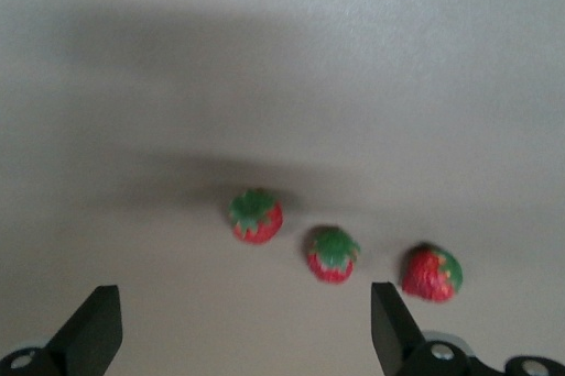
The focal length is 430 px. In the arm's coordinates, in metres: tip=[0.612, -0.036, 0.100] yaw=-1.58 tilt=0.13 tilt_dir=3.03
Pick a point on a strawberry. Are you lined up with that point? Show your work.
Strawberry: pixel (256, 211)
Where the gripper would land: (256, 202)
Gap right in the picture: about -0.001 m
Gap up in the picture: about -0.004 m
Picture right, in the arm's axes = (cos(yaw), sin(yaw)) = (cos(-1.58), sin(-1.58)) = (-0.009, -1.000)
Picture up, in the arm's axes = (-sin(yaw), cos(yaw)) = (1.000, -0.009)
Move = gap right * picture right + gap up * picture up = -0.001 * (-0.009, -1.000) + (-0.004) * (1.000, -0.009) = (-0.004, 0.001) m
Target = tip + move = (0.612, -0.036) + (-0.004, 0.001) = (0.608, -0.035) m
Distance to move = sqrt((-0.004)^2 + 0.001^2) = 0.004 m
Lined up (within 0.02 m)? 0.004 < 0.02, so yes
